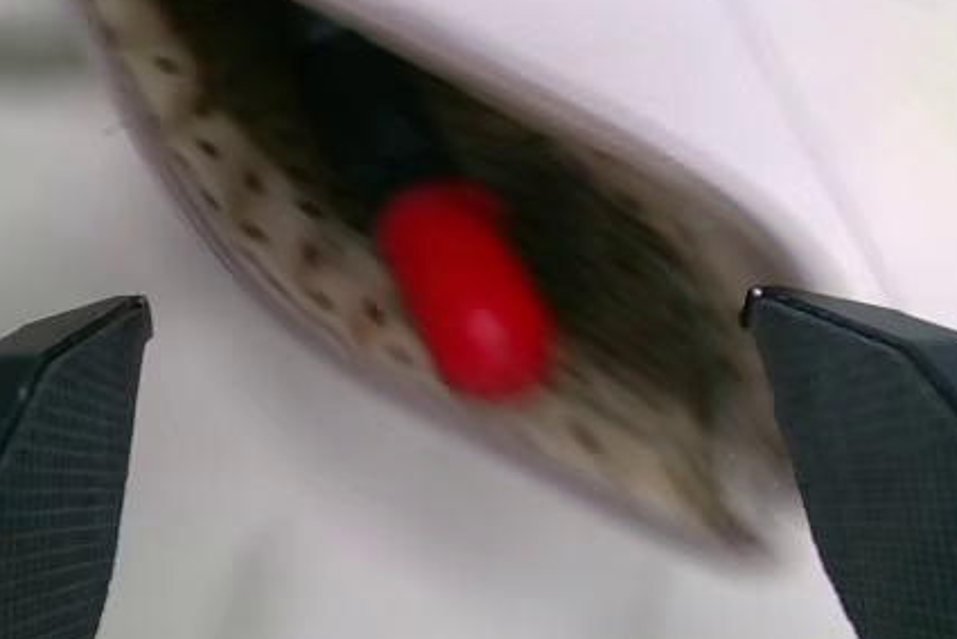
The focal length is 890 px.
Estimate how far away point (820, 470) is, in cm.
8.6
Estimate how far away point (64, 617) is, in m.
0.07
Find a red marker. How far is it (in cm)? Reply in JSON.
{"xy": [470, 294], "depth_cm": 17.5}
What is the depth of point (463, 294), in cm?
17.5
